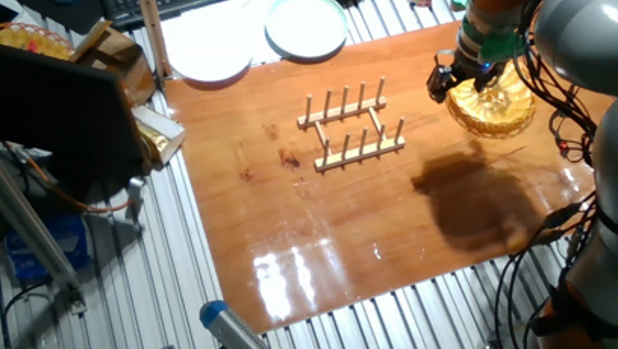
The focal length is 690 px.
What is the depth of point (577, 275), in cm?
93.1
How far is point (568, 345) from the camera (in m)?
0.942
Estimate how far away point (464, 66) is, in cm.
121.3
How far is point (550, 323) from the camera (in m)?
0.963
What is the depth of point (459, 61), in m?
1.217
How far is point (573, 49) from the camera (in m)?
0.840
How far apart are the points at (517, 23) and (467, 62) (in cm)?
14.3
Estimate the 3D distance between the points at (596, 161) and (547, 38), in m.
0.198
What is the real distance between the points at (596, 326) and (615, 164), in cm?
28.1
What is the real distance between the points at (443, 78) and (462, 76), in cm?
4.2
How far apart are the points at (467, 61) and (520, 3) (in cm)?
19.6
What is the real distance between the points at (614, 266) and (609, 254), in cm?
1.7
